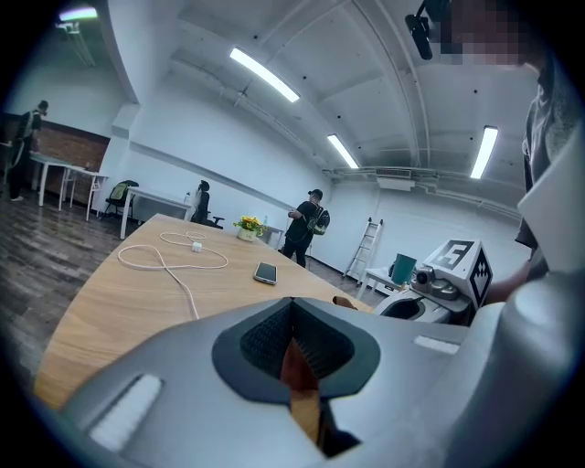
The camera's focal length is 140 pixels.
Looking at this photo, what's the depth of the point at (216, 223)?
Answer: roughly 246.9 cm
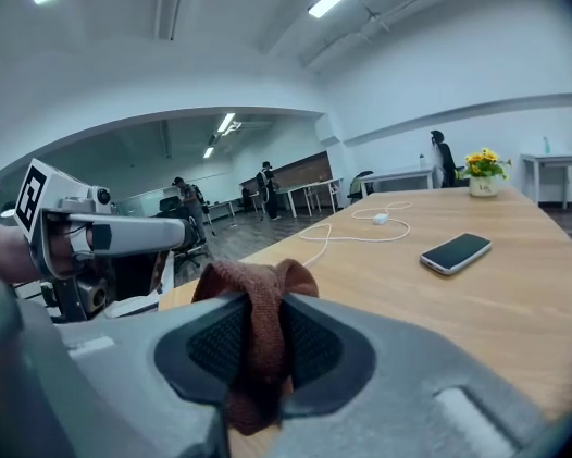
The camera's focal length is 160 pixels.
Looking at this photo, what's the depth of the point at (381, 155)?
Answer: roughly 267.2 cm
